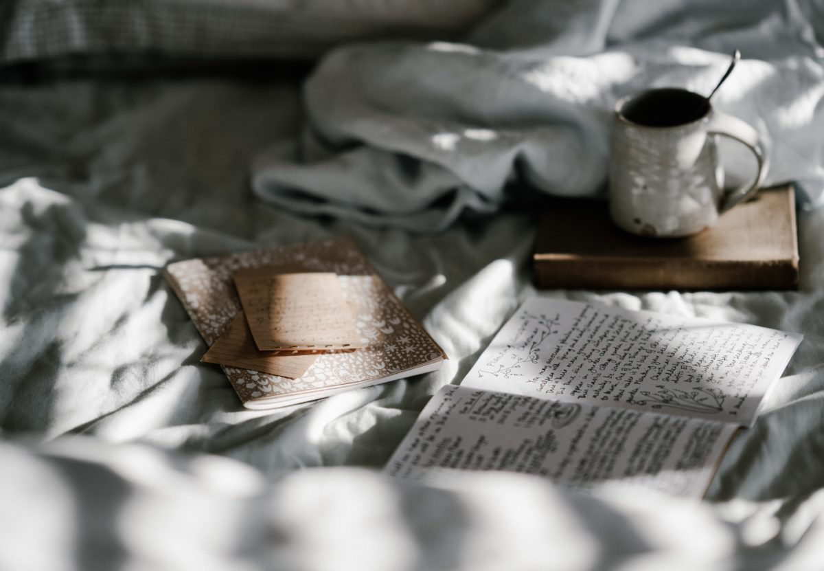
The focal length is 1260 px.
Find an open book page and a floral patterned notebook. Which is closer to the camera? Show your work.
Open book page: pixel (560, 442), depth ≈ 75.4 cm
Floral patterned notebook: pixel (329, 369), depth ≈ 83.1 cm
Depths: 75.4 < 83.1
Answer: open book page
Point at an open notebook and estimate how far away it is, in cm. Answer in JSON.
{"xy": [600, 399], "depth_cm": 79.2}
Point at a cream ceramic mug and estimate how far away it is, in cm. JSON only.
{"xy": [673, 163], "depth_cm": 88.5}
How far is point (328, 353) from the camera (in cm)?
84.6
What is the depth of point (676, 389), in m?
0.795
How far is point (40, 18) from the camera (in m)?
1.156
